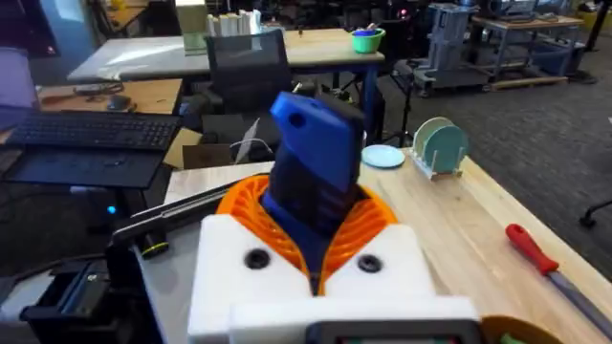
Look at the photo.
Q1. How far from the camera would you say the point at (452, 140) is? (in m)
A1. 0.823m

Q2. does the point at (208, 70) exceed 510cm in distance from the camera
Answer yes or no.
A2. no

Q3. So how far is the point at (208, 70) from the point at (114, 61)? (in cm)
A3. 64.2cm

